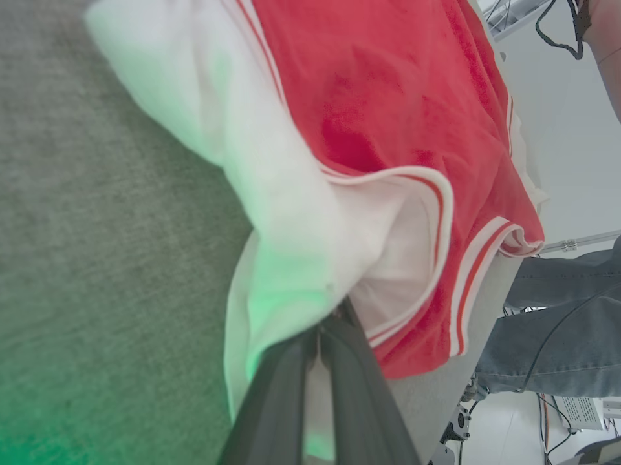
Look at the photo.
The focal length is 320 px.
**Question:** For this photo, is the surface at <66, 102> or the surface at <585, 387> closer to the camera?
**Answer:** the surface at <66, 102>

**Question:** Give me the depth of the surface at <193, 279>. Report lengths in centimetres. Roughly is fine.
**Answer:** 9 cm

**Question:** What's the distance from my viewpoint to the surface at <603, 383> (centimetres)? Roughly is fine.
**Answer:** 56 cm

**Question:** which is deeper the surface at <590, 331> or the surface at <13, 281>
**Answer:** the surface at <590, 331>

**Question:** what is distance of the surface at <15, 274> to the camera
Report lengths in centimetres. Roughly is fine.
**Answer:** 6 cm

**Question:** Judging from the image, how far is the surface at <585, 387> from the surface at <590, 331> (centimetres)? Roughly is fine.
**Answer:** 11 cm

**Question:** Give the 3D distance separating the surface at <13, 281> and the surface at <603, 383>. Report lengths in centimetres. Roughly is fine.
**Answer:** 83 cm

